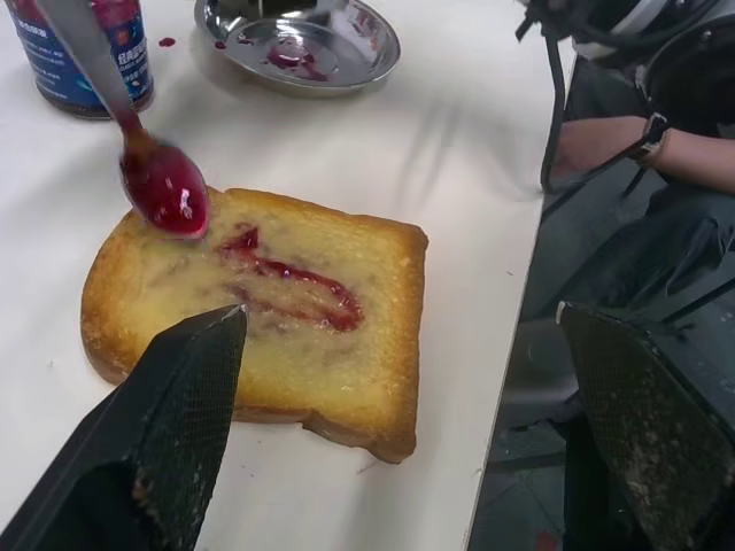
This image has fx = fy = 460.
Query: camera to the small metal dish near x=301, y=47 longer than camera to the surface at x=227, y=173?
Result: Yes
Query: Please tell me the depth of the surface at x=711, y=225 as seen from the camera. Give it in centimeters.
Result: Estimated at 80.1 centimeters.
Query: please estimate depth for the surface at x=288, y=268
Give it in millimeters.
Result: I'd estimate 202 millimeters.
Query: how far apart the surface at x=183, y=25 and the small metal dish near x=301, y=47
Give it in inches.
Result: I get 3.3 inches.
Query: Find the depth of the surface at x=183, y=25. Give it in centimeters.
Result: It's about 32.2 centimeters away.
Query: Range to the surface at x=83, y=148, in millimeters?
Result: That's 238 millimeters.
